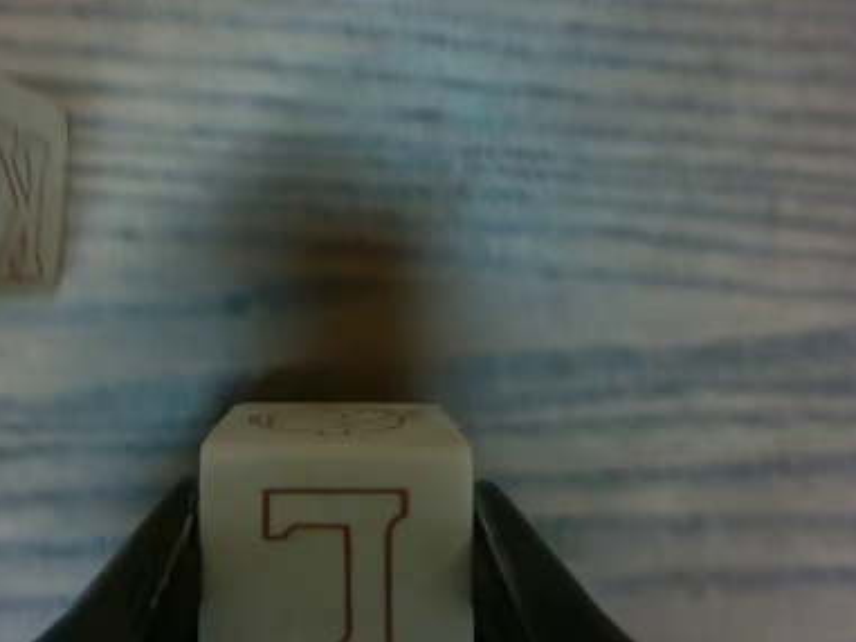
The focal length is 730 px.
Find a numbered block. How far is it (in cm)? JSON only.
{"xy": [333, 508], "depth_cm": 8.0}
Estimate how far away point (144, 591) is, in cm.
6.5
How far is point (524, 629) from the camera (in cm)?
6.4
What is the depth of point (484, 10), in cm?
10.9
